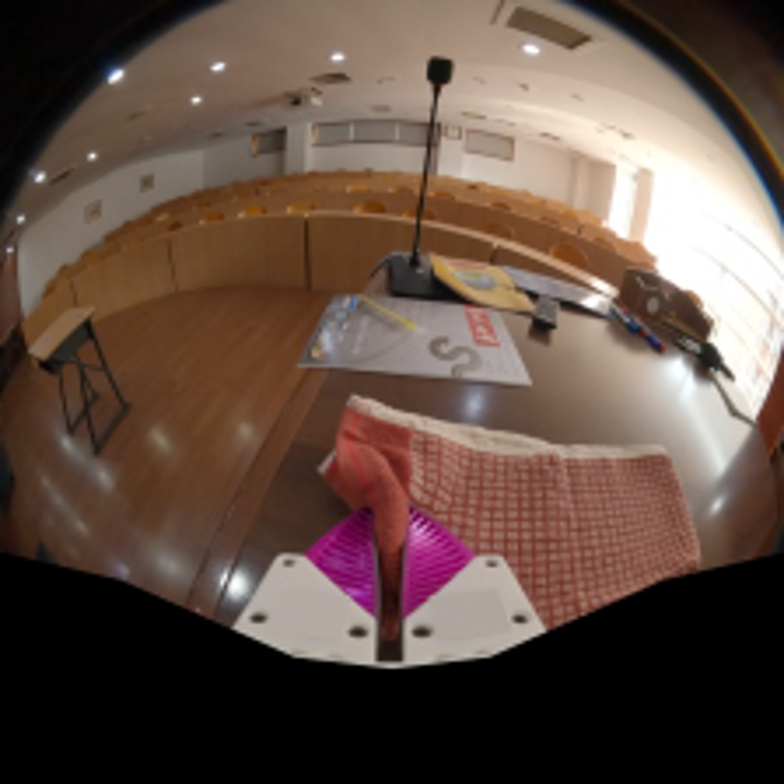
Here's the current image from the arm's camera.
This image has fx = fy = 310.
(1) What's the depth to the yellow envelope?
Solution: ~0.605 metres.
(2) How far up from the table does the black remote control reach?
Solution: ~0.018 metres.
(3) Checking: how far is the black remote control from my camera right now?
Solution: ~0.507 metres.
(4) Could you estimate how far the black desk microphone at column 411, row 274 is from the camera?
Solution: ~0.542 metres.
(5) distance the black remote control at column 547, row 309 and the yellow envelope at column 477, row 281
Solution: ~0.167 metres.
